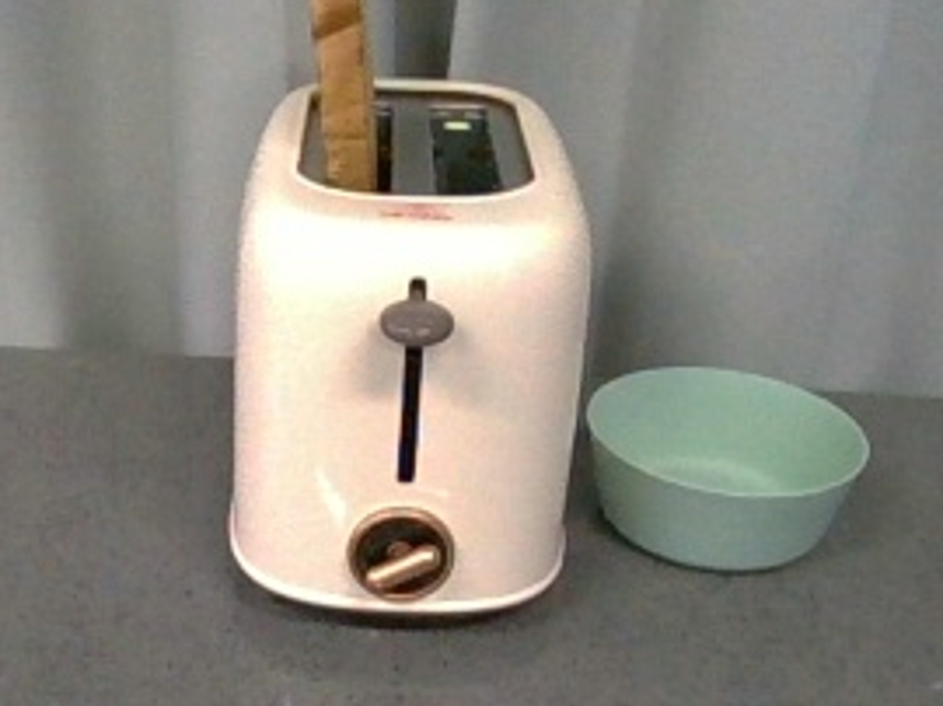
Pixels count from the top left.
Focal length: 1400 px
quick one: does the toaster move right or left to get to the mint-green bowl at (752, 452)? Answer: right
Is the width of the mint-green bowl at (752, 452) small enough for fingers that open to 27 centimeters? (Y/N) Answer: Y
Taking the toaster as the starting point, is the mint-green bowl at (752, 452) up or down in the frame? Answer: down
